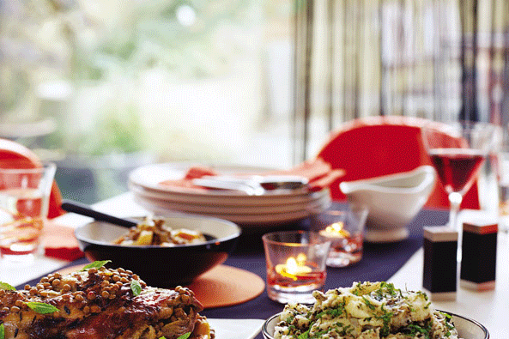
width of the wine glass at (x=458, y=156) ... 0.1 m
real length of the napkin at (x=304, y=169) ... 0.3 m
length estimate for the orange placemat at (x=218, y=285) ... 0.3 m
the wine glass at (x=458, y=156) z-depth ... 1.8 m
